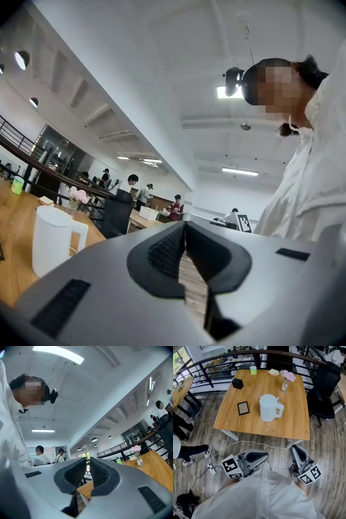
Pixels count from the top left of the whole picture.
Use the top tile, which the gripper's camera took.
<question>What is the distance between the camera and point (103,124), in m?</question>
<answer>4.322</answer>
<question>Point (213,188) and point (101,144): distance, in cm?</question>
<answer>696.2</answer>
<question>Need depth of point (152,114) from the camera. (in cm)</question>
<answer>192.4</answer>
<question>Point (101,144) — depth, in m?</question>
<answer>5.745</answer>
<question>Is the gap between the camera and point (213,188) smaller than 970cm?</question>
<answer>yes</answer>
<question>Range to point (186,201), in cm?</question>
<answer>467.9</answer>
